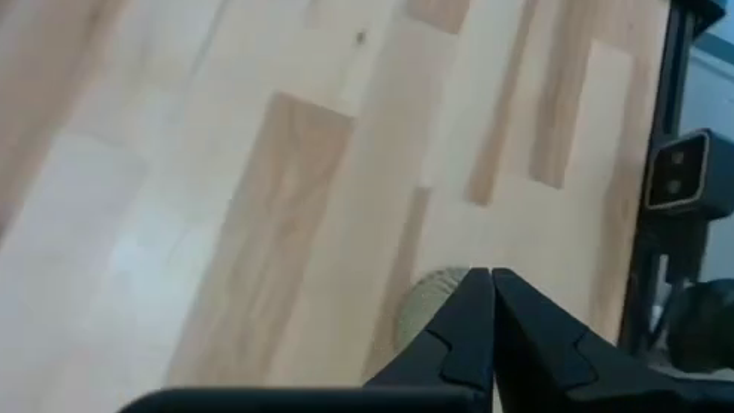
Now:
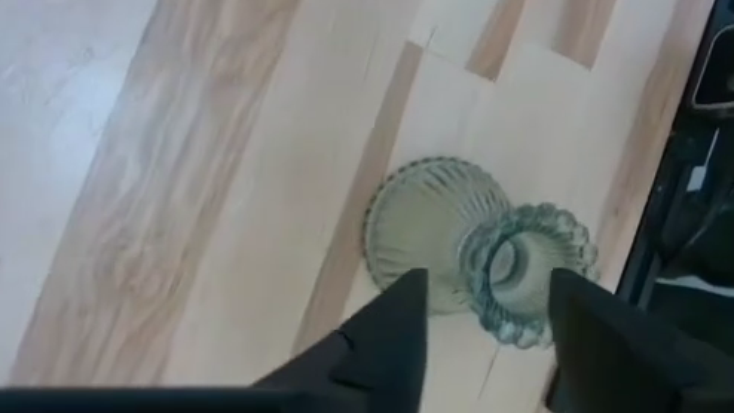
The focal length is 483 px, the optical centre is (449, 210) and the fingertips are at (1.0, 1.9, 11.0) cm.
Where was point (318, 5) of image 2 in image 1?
[350, 169]
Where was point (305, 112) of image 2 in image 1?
[345, 246]
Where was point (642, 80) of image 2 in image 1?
[604, 189]
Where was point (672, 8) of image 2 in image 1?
[618, 132]
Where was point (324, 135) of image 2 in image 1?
[360, 262]
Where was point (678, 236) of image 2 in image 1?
[656, 316]
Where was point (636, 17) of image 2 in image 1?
[591, 144]
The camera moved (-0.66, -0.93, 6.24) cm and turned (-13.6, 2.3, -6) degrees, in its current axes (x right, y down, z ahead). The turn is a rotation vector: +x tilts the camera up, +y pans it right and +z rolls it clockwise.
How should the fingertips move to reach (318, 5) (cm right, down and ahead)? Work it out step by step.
Match in image 1: (350, 169)
Lens distortion: small
Corrected for the turn = (350, 169) rotated by (13.6, -2.3, 6) degrees = (335, 36)
Disparity in y = 36 - 5 = 31 px
Pixels from centre = 36 - 210 = -174 px
Depth = (focal length * move down - pixels from centre * move ahead) / disparity = (483 * (-0.93) - (-174) * 6.24) / 31 = (-449.19 - (-1085.76)) / 31 = 636.57 / 31 = 20.5 cm
Right of the camera = (x - centre x) * depth / focal length = (318 - 449) * 20.5 / 483 = -5.6 cm
Down from the camera = (y - centre y) * depth / focal length = (5 - 210) * 20.5 / 483 = -8.7 cm
From the fingertips = (right, down, depth) - fingertips = (-5.6, -8.7, 20.5) - (1.0, 1.9, 11.0) = (-6.6, -10.6, 9.5) cm
Between the fingers? no
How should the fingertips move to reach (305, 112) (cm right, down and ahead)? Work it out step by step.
Match in image 1: (345, 246)
Lens distortion: small
Corrected for the turn = (345, 246) rotated by (13.6, -2.3, 6) degrees = (326, 118)
Disparity in x = 326 - 305 = 21 px
Pixels from centre = 326 - 449 = -123 px
Depth = (focal length * move right - pixels from centre * move ahead) / disparity = (483 * (-0.66) - (-123) * 6.24) / 21 = (-318.78 - (-767.52)) / 21 = 448.74 / 21 = 21.4 cm
Right of the camera = (x - centre x) * depth / focal length = (305 - 449) * 21.4 / 483 = -6.4 cm
Down from the camera = (y - centre y) * depth / focal length = (112 - 210) * 21.4 / 483 = -4.3 cm
From the fingertips = (right, down, depth) - fingertips = (-6.4, -4.3, 21.4) - (1.0, 1.9, 11.0) = (-7.4, -6.2, 10.4) cm
Between the fingers? no
